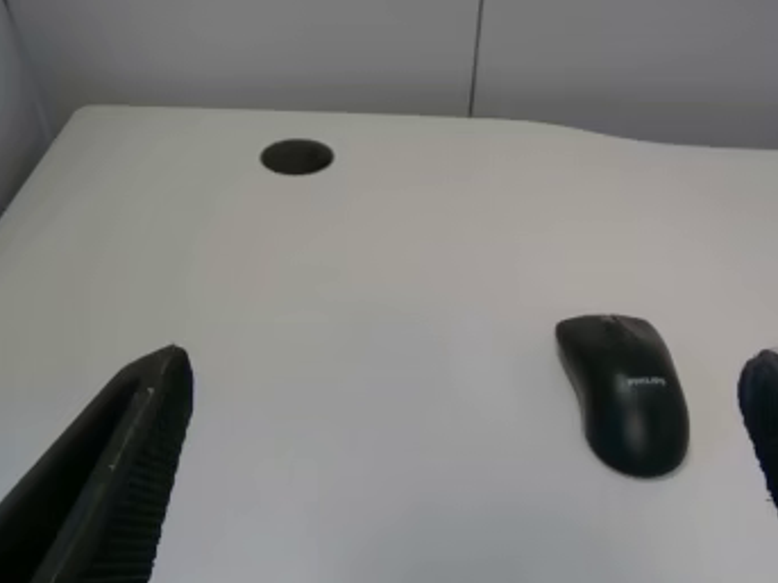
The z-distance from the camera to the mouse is 38.0 centimeters.
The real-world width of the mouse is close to 5.2 centimeters.
